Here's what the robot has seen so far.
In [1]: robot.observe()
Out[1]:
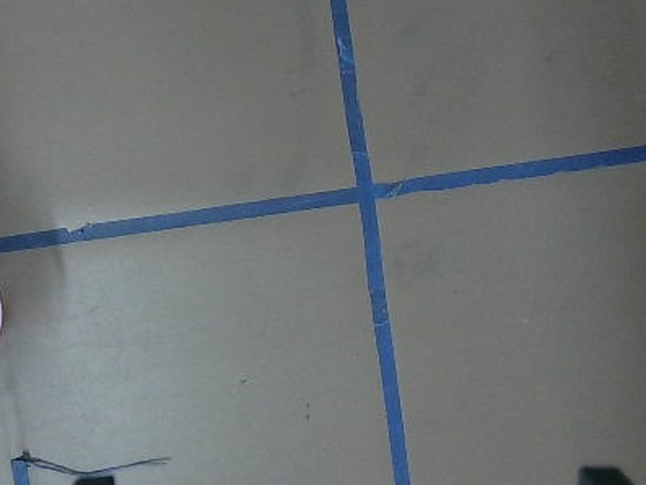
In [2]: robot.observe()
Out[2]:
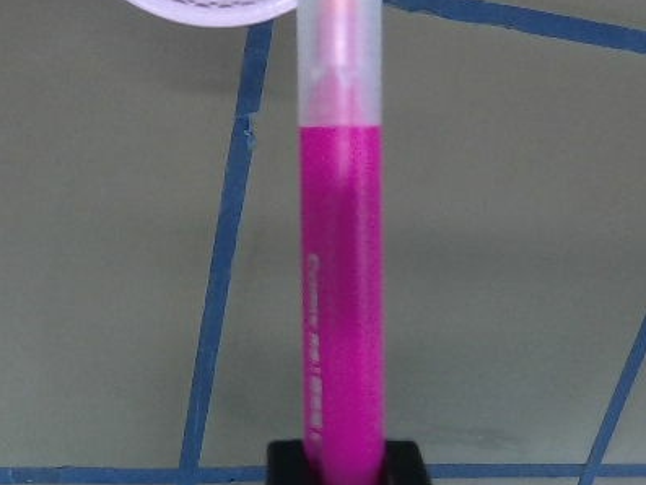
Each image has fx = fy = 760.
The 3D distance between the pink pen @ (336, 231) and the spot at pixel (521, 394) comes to 299 mm.
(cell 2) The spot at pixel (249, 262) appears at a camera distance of 332 mm.
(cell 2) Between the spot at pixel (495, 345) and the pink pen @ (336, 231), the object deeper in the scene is the spot at pixel (495, 345).
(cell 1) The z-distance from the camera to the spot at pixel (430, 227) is 472 mm.
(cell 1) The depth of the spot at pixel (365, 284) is 475 mm.
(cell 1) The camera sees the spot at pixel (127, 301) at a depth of 470 mm.
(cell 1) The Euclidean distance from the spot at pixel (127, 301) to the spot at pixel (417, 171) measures 198 mm.
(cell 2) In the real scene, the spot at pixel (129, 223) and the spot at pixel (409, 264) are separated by 129 mm, point to point.
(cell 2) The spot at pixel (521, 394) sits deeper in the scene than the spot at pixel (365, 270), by 267 mm.
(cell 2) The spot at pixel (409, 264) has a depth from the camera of 353 mm.
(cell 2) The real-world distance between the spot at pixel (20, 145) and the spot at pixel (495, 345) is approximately 244 mm.
